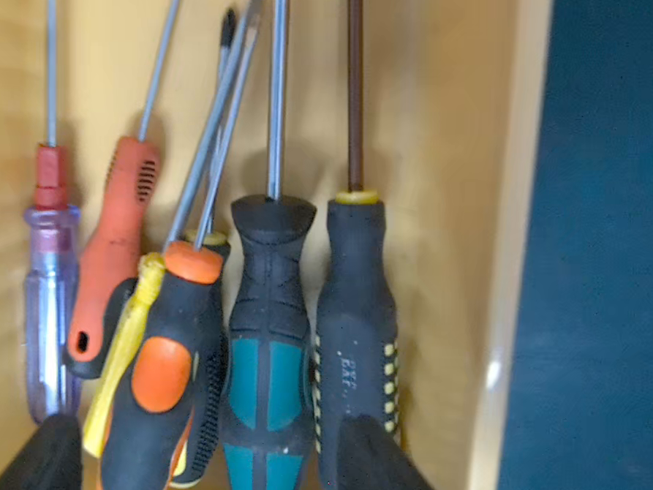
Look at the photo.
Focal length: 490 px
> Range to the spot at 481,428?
Depth: 0.139 m.
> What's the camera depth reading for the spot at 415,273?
That's 0.187 m.
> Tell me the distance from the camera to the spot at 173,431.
The depth is 0.159 m.
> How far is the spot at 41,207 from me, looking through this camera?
The depth is 0.169 m.
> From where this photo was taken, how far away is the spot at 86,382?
I'd say 0.190 m.
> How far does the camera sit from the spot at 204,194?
About 0.183 m.
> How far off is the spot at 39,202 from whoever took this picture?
Roughly 0.168 m.
